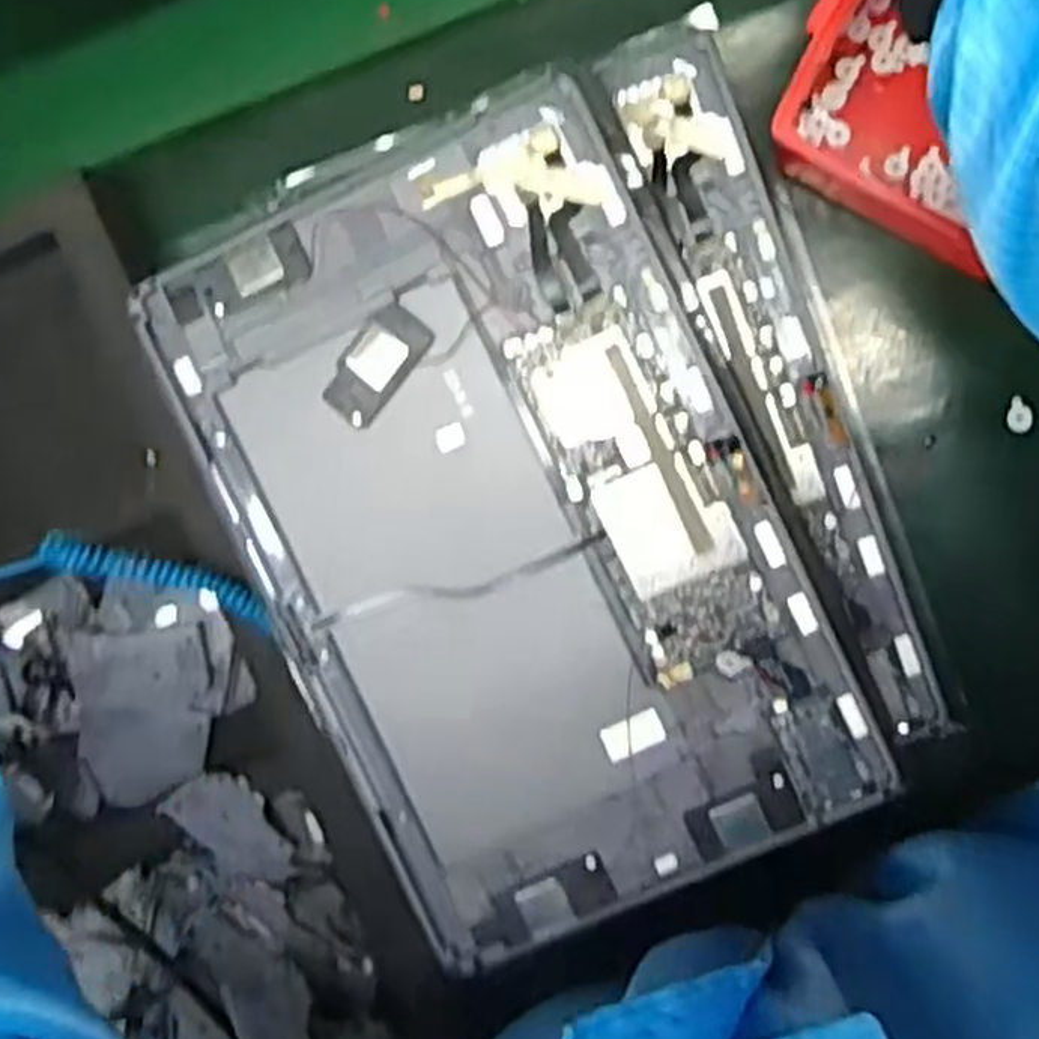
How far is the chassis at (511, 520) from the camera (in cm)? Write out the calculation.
Endpoints: (348, 155), (679, 885)
True size: about 26.5 cm
Size in pixels = sqrt((679 - 348)^2 + (885 - 155)^2) = 802 px
Focal length: about 1100 px
Depth = focal length * true size / size in pixels = 1100 * 26.5 / 802 = 36.3 cm
